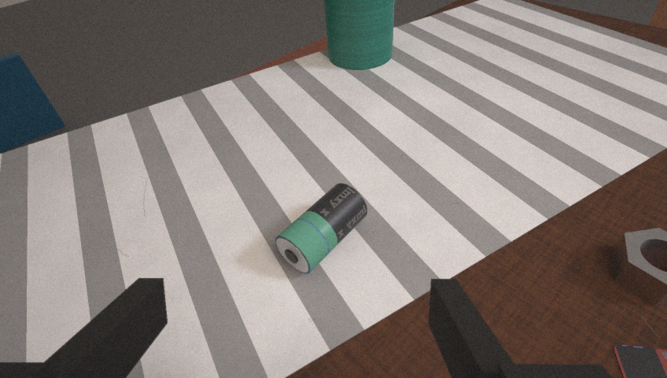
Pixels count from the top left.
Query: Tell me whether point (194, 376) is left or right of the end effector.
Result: left
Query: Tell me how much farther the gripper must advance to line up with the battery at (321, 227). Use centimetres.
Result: 9.9
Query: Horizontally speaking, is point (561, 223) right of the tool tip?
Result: yes
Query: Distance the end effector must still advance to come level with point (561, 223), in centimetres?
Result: 12.1
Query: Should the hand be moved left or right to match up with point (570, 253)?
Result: right
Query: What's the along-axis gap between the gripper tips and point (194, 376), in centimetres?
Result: 5.9
